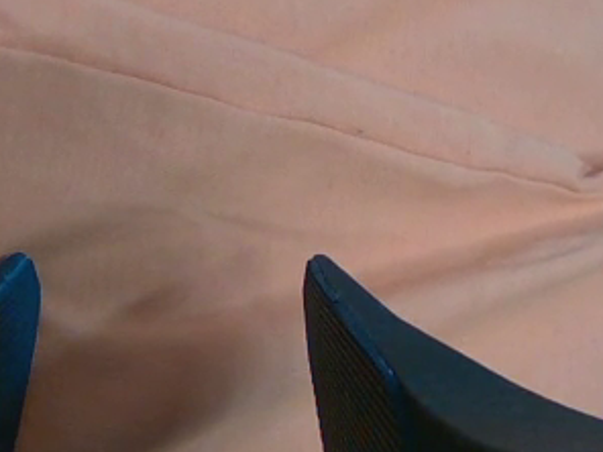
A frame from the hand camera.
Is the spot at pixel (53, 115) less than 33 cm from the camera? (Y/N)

Y

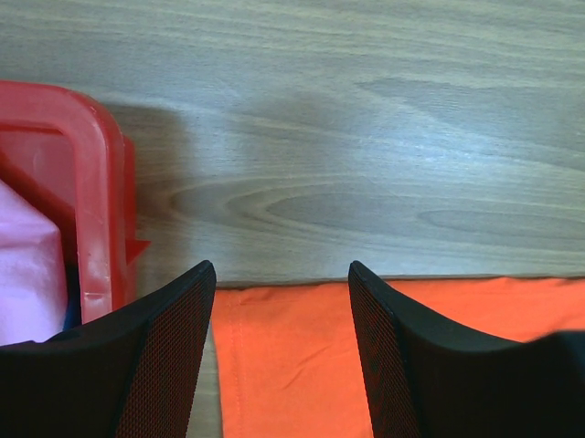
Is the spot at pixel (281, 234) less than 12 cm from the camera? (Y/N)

N

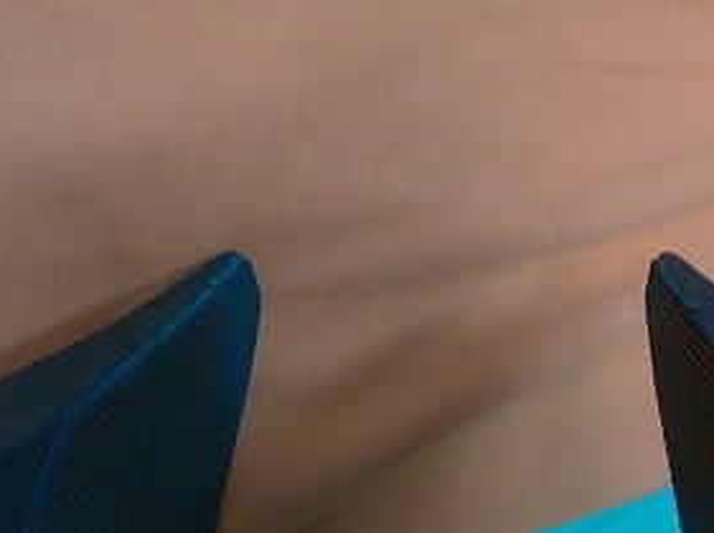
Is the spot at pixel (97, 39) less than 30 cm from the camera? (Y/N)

Y

